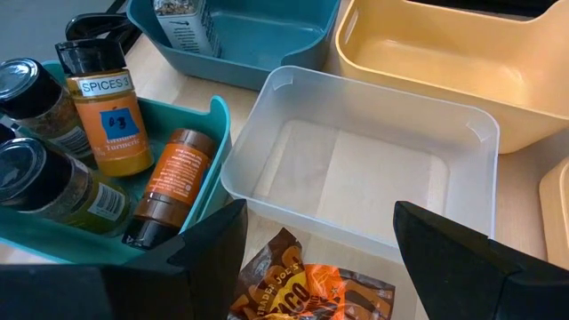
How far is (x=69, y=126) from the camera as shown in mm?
241

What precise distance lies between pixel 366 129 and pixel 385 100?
47 mm

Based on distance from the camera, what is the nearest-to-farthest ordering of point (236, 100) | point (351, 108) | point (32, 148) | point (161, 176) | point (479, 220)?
point (32, 148), point (479, 220), point (161, 176), point (351, 108), point (236, 100)

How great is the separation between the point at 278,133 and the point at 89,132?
0.169 metres

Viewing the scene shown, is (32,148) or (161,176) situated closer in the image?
(32,148)

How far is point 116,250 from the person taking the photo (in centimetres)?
24.1

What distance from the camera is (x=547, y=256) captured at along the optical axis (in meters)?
0.231

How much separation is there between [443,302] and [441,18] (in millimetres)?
326

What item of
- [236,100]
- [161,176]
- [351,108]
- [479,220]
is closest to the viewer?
[479,220]

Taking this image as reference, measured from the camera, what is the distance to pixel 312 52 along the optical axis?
0.835 feet

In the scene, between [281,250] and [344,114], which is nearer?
[281,250]

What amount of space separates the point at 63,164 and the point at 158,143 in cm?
11.2

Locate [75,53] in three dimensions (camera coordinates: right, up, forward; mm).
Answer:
(-161, 83, 216)

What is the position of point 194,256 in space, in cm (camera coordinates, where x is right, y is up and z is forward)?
(-2.0, -2.0, 6.3)

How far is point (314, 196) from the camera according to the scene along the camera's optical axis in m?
0.269

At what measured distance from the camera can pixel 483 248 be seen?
0.067m

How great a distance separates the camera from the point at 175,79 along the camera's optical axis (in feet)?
1.141

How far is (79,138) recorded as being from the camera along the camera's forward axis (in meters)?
0.250

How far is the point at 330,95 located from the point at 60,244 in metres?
0.246

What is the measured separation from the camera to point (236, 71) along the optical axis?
0.975 feet

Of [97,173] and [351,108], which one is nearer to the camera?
[97,173]

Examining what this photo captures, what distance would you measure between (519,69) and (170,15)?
372 millimetres

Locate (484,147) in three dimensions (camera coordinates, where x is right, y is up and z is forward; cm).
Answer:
(15.8, 1.3, 22.7)
